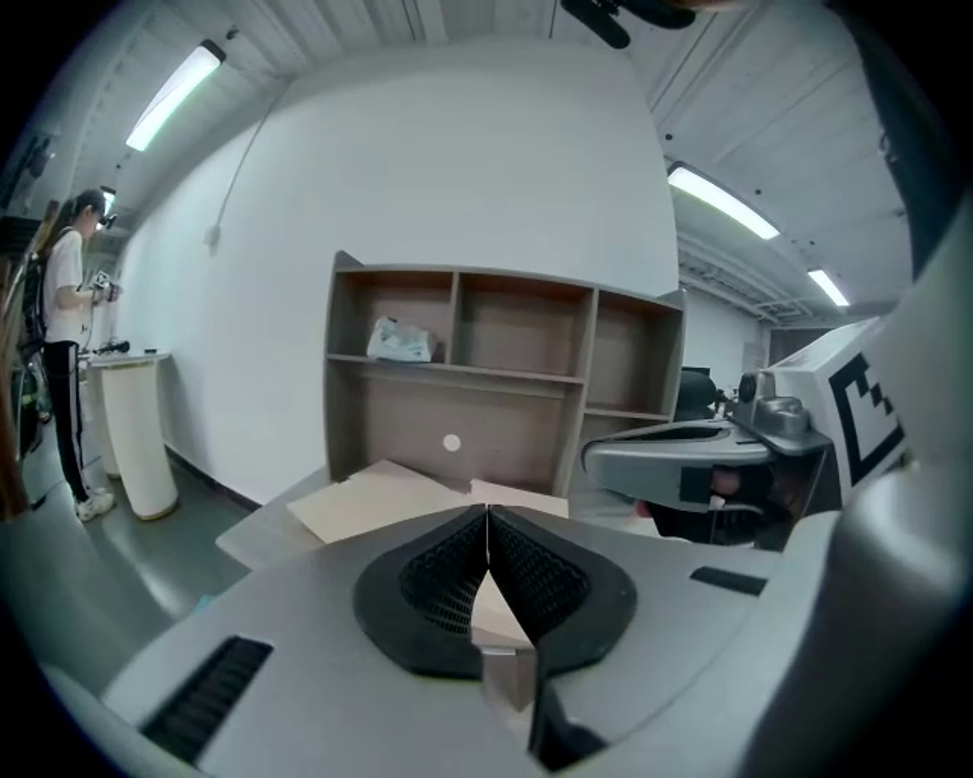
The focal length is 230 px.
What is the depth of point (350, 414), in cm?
61.3
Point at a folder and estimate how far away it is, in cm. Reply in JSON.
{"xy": [374, 499], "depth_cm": 47.7}
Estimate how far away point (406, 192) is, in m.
0.562
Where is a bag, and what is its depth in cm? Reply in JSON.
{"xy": [400, 339], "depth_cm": 48.6}
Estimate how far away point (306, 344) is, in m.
0.636
